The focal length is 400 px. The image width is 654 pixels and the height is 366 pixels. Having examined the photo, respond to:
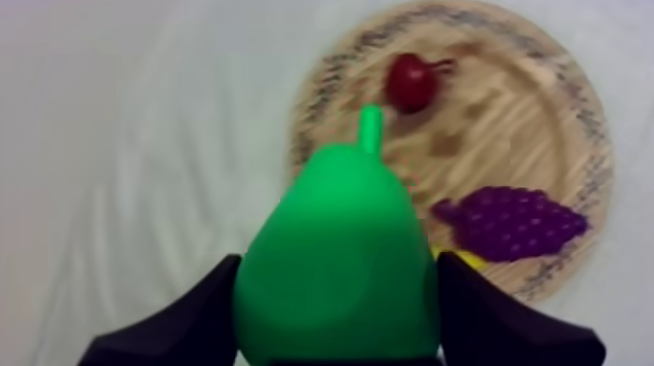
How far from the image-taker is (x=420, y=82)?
342 millimetres

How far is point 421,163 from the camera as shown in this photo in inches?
14.96

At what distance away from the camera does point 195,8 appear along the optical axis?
46.3 centimetres

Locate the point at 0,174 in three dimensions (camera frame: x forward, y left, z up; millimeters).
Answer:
(363, 398, 11)

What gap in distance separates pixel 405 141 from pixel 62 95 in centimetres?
40.3

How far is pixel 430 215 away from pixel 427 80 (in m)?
0.127

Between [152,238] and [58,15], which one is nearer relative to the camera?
[58,15]

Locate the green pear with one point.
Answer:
(339,266)

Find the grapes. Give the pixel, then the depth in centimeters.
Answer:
[512, 223], 31.0 centimeters

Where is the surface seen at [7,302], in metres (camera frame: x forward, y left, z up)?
(0.446, 0.496, -0.184)

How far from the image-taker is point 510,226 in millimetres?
311

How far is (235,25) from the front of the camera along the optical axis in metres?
0.446

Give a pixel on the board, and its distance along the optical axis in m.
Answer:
[520,123], 0.354 m

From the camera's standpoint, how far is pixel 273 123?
42.6 centimetres

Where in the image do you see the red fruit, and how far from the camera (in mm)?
(408, 82), 343 mm

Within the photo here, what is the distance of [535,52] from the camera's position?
343mm

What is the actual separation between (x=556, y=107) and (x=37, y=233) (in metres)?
0.668

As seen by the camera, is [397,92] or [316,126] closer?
[397,92]

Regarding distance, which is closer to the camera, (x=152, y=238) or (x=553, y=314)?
(x=553, y=314)

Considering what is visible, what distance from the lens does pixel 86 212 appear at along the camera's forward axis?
0.502 m

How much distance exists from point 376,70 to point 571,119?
8.06 inches
